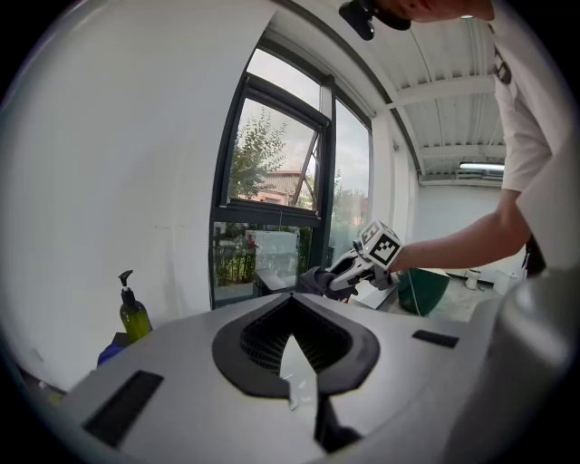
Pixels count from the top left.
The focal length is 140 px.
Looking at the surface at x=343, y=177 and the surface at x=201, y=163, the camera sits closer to the surface at x=201, y=163.
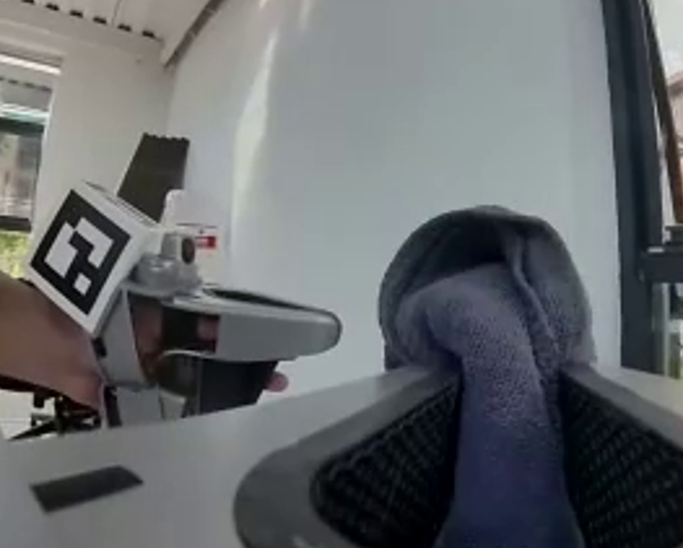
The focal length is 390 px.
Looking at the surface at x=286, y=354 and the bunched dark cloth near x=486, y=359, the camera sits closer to the bunched dark cloth near x=486, y=359.
